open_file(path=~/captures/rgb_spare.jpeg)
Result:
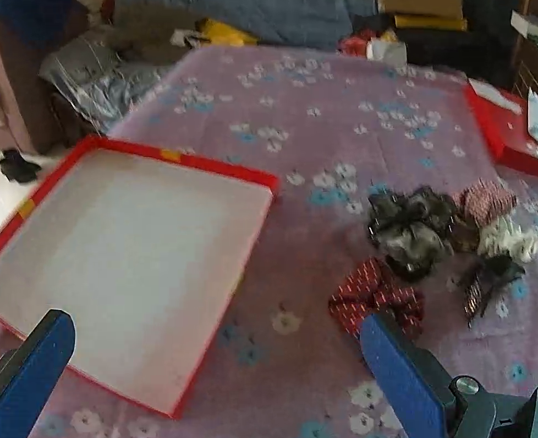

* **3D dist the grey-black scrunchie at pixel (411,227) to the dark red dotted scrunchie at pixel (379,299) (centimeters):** 8
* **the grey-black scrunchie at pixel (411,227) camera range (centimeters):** 30
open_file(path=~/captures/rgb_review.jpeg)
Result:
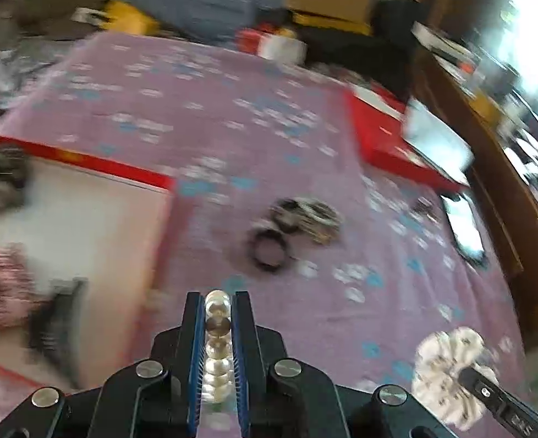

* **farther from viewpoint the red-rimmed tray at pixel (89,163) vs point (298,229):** point (298,229)
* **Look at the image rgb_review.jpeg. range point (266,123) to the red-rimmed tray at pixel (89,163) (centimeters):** 30
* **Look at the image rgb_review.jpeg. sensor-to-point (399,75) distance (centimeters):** 136
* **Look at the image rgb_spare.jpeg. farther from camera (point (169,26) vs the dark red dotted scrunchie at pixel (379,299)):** point (169,26)
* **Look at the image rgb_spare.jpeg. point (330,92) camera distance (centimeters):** 56
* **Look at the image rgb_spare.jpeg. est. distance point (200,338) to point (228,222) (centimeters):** 13
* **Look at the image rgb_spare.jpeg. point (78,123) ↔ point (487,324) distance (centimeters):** 185
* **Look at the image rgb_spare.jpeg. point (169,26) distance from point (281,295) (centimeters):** 166
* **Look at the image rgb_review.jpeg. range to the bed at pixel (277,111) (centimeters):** 60
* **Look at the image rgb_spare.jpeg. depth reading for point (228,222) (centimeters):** 35
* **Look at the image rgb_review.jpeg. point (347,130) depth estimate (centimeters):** 63
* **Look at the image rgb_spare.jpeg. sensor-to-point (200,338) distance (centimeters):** 26
